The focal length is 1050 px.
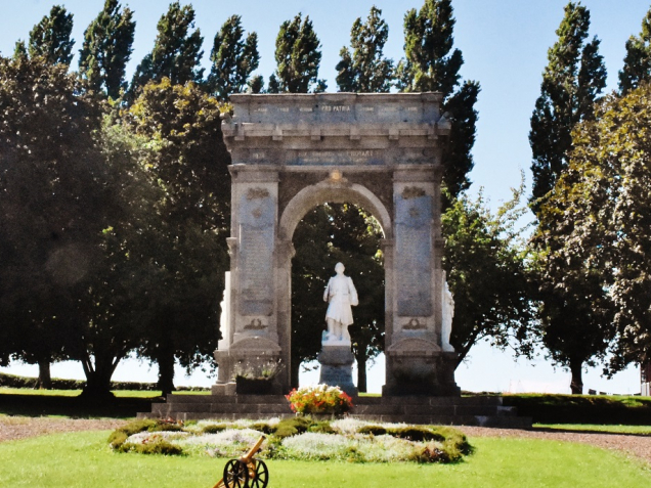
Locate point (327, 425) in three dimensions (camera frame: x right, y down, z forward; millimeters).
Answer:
(33, 3841, 22359)

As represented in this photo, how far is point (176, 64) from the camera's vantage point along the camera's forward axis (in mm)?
56008

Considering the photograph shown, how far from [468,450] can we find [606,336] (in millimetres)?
24159

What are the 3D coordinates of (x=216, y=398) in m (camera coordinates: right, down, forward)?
(-3.02, 4.28, 29.24)

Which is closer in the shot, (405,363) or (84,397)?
(405,363)

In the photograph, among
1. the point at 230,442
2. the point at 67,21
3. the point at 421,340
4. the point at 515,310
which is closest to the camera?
the point at 230,442

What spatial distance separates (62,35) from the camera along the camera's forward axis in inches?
2311

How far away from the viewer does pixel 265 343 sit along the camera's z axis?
3122 cm

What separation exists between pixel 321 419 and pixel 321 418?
0.67 feet

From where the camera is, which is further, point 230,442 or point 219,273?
point 219,273

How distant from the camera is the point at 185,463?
19002 mm

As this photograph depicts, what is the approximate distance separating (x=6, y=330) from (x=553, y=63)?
28.2 m

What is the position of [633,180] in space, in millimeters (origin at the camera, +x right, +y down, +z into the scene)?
(10481, -2163, 35927)

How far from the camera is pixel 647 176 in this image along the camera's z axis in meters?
36.0

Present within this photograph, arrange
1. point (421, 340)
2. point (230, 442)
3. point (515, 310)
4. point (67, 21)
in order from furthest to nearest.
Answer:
1. point (67, 21)
2. point (515, 310)
3. point (421, 340)
4. point (230, 442)

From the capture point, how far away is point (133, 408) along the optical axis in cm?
3882

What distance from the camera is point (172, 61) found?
56227mm

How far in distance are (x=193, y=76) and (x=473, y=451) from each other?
38974mm

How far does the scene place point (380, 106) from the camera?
3256 centimetres

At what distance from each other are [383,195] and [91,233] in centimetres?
1261

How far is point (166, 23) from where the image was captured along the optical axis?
2228 inches

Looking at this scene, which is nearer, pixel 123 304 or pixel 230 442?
pixel 230 442

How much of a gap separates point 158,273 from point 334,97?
11.7 metres
